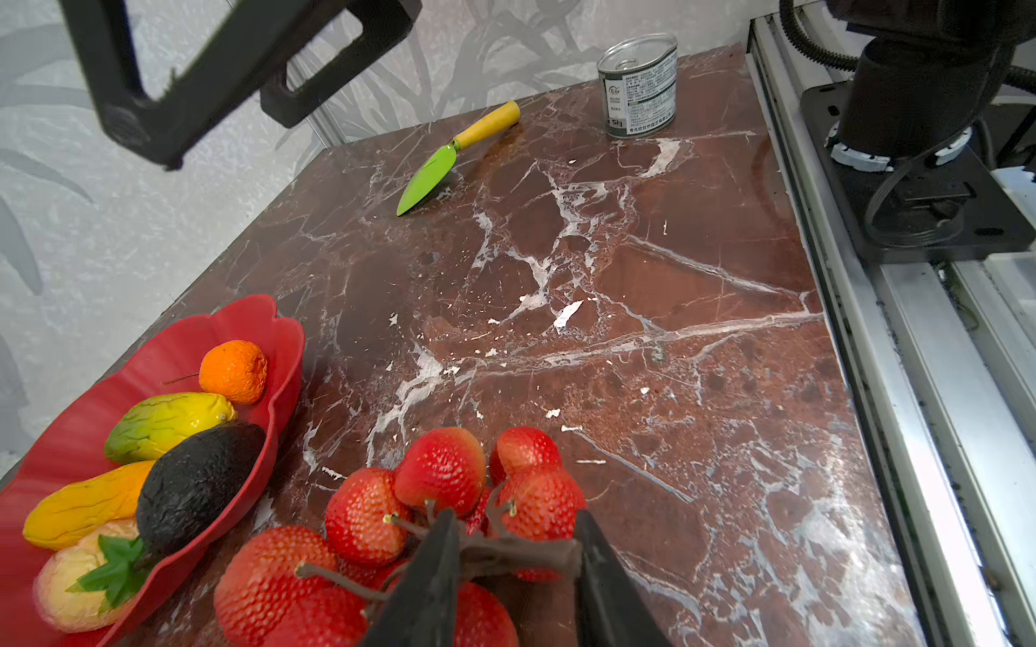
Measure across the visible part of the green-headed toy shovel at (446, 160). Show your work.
Real span ≈ 19.1 cm
Edge pixels: (401, 197), (516, 104)
Apparent span = √((516 - 401)² + (197 - 104)²) = 148 px
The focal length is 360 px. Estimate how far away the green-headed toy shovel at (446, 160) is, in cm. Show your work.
Distance from the camera = focal length × real span / apparent span = 360 × 19.1 / 148 = 46.5 cm
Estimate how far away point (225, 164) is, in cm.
58.2
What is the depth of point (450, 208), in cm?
41.5
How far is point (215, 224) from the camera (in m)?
0.569
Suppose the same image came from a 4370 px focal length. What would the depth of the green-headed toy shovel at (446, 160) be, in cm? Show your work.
Distance from the camera = focal length × real span / apparent span = 4370 × 19.1 / 148 = 564.0 cm
